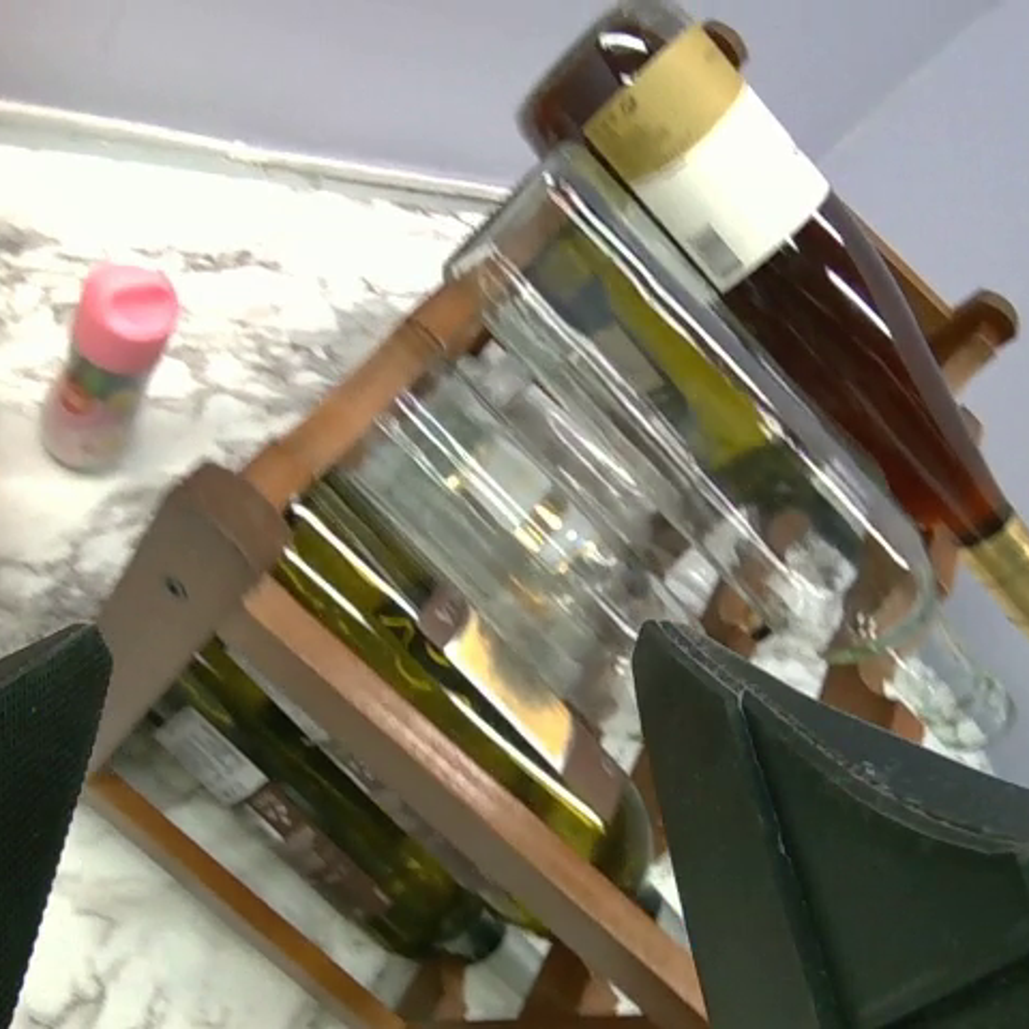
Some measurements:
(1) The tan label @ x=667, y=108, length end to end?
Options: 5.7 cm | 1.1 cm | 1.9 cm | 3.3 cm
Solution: 5.7 cm
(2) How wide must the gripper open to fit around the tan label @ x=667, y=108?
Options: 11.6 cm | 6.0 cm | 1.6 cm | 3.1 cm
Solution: 3.1 cm
